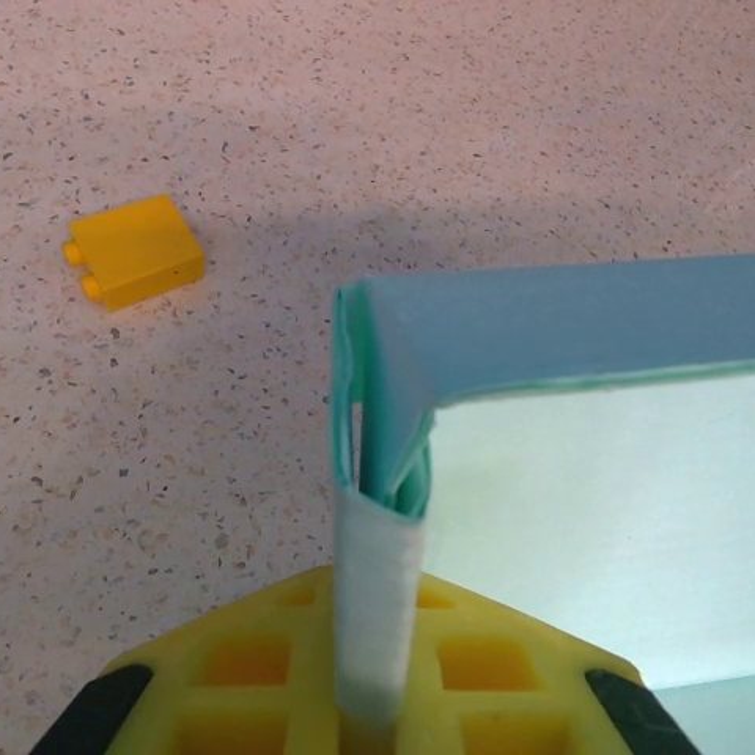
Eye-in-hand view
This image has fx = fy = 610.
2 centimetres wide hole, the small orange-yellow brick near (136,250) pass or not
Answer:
no
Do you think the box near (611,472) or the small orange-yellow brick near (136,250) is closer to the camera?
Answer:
the box
